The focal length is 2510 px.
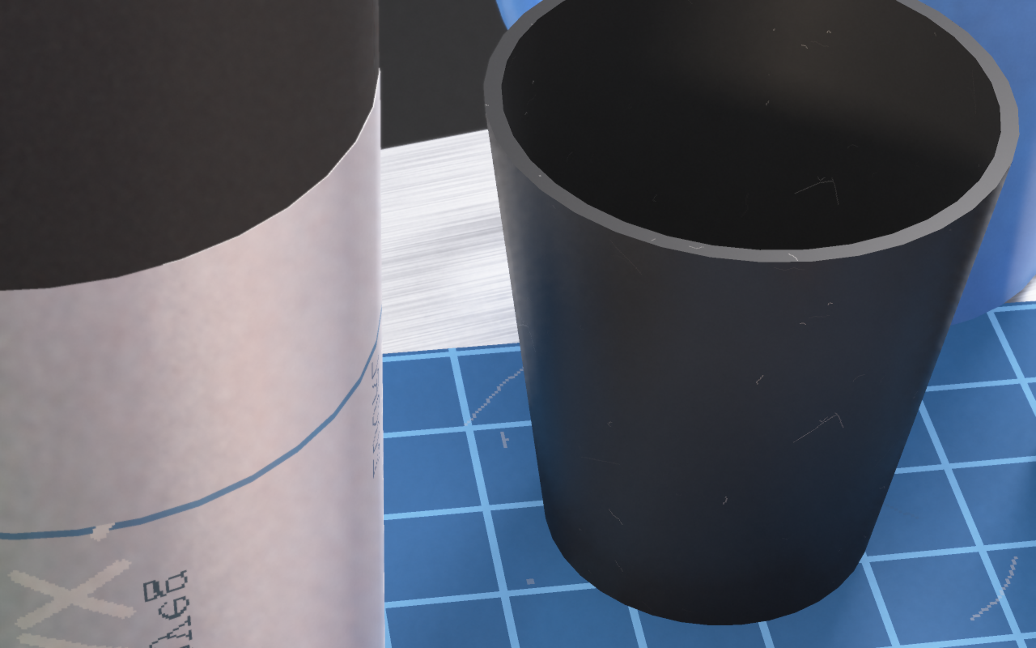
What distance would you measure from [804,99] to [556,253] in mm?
80

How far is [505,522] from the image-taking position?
47.5 cm

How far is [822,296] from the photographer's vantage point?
393mm

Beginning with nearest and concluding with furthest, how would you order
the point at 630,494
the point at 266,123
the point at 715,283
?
the point at 266,123 < the point at 715,283 < the point at 630,494

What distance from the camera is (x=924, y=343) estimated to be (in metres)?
0.419

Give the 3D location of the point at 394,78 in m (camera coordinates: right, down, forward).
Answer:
(-0.098, -0.194, 1.982)

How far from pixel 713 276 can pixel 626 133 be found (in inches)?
3.19

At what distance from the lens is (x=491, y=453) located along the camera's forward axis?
1.608 feet

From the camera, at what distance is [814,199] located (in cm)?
47.1

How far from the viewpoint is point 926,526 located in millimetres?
478

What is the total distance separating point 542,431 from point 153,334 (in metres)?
0.167

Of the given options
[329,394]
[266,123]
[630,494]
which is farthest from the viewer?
[630,494]

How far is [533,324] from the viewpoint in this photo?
428 millimetres

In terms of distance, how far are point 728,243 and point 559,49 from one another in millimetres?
60

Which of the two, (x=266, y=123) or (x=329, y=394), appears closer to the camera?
(x=266, y=123)

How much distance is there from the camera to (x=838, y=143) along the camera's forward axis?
463 millimetres

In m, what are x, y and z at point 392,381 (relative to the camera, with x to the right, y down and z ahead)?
(-0.025, 0.012, 0.506)

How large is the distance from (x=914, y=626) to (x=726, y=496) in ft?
0.176

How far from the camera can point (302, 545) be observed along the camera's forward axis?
32.9 cm

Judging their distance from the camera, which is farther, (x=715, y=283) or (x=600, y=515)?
(x=600, y=515)

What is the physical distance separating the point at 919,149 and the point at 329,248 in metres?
0.174

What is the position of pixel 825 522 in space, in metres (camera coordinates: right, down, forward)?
(0.054, 0.035, 0.441)
